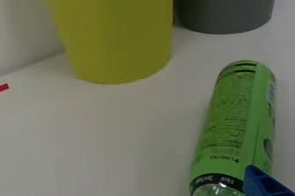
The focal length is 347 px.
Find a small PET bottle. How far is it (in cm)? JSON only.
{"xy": [235, 145], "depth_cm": 26.6}
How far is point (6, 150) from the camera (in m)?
0.40
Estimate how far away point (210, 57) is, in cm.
50.2
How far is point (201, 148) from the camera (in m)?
0.28
